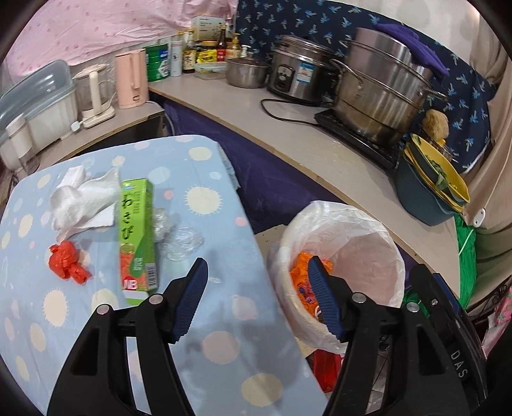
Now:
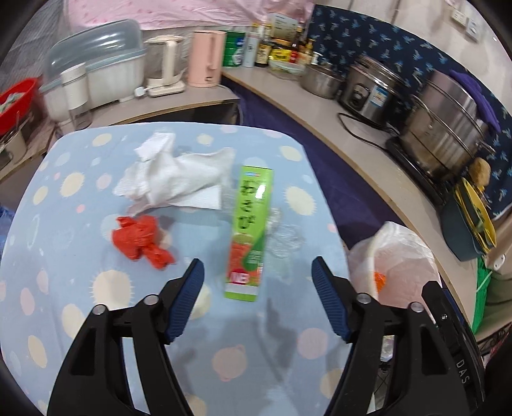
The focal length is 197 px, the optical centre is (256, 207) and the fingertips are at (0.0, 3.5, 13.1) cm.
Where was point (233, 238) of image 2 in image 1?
[120, 249]
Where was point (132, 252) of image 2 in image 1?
[62, 273]
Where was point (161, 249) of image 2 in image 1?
[81, 267]
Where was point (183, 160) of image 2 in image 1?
[82, 188]
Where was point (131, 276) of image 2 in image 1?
[65, 293]
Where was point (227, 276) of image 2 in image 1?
[122, 284]
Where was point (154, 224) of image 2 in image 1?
[69, 247]
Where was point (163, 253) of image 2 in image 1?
[79, 270]
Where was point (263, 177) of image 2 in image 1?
[138, 188]
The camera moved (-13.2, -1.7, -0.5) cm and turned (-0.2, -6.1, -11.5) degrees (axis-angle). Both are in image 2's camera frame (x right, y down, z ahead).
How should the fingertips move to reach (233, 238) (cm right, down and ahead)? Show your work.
In image 1: (120, 249)
Lens distortion: too large to triangulate
Depth: about 22.7 cm
Right of the camera: about -2.8 cm
Down from the camera: about 3.6 cm
From the fingertips = (right, down, depth) - fingertips = (-2.8, 3.6, 22.7) - (0.0, 3.5, 13.1) = (-2.8, 0.1, 9.6) cm
Would the fingertips close on that exact spot? no
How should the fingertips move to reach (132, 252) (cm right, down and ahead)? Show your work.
In image 1: (62, 273)
Lens distortion: too large to triangulate
Depth: about 20.7 cm
Right of the camera: about -15.5 cm
Down from the camera: about 5.7 cm
From the fingertips = (right, down, depth) - fingertips = (-15.5, 5.7, 20.7) - (0.0, 3.5, 13.1) = (-15.5, 2.2, 7.6) cm
Would the fingertips close on that exact spot? no
